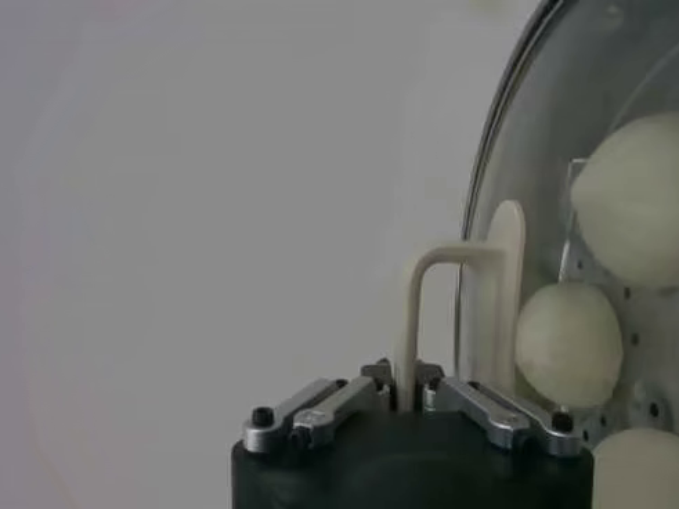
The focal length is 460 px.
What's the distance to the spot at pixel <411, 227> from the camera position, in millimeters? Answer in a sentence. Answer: From the viewpoint of this photo, the spot at pixel <411, 227> is 521 mm away.
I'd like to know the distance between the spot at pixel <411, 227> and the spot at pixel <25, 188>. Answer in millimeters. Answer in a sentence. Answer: A string stretched from the spot at pixel <411, 227> to the spot at pixel <25, 188> would measure 435 mm.
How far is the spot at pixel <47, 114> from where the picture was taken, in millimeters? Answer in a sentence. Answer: The z-distance from the camera to the spot at pixel <47, 114> is 540 mm.
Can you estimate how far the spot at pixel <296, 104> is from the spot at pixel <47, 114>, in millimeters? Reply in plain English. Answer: Straight-line distance, the spot at pixel <47, 114> to the spot at pixel <296, 104>: 279 mm.
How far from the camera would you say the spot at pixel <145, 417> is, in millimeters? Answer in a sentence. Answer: The distance from the camera to the spot at pixel <145, 417> comes out to 530 mm.
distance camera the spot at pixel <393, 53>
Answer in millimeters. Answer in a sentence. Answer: The spot at pixel <393, 53> sits 509 mm from the camera.
